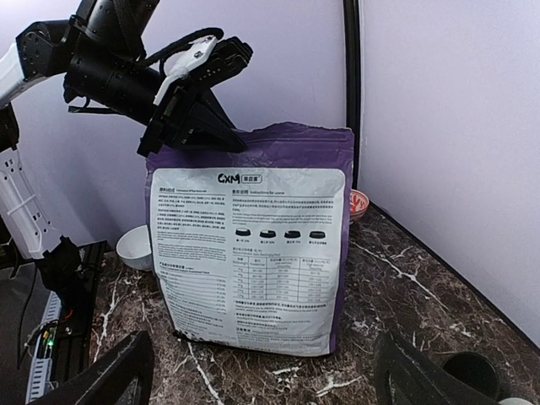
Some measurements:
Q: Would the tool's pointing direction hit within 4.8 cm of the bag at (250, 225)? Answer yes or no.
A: No
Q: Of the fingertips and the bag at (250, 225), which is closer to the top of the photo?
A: The bag at (250, 225)
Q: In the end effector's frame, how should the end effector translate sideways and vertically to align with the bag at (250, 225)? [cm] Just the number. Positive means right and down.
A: -1.5, 7.9
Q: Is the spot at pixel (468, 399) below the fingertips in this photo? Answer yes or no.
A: Yes
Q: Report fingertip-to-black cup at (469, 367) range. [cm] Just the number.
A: 35.6
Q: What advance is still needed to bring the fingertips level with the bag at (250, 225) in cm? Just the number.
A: 22.6
